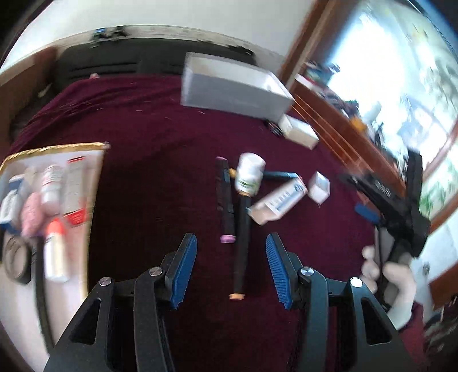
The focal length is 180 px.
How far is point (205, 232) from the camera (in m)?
0.213
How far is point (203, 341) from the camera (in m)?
0.130
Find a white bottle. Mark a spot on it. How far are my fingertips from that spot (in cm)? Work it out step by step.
Where the fingertips would meet: pixel (229, 239), depth ≈ 13.1 cm
White bottle: pixel (250, 173), depth ≈ 24.3 cm
Ahead = object depth - fingertip depth = 24.3 - 13.1 = 11.2 cm
Right of the fingertips ≈ 2.9 cm
Down from the fingertips ≈ -6.3 cm
Straight-line distance = sqrt(ahead^2 + right^2 + down^2) = sqrt(11.2^2 + 2.9^2 + (-6.3)^2) = 13.2 cm
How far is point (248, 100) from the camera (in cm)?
40.3
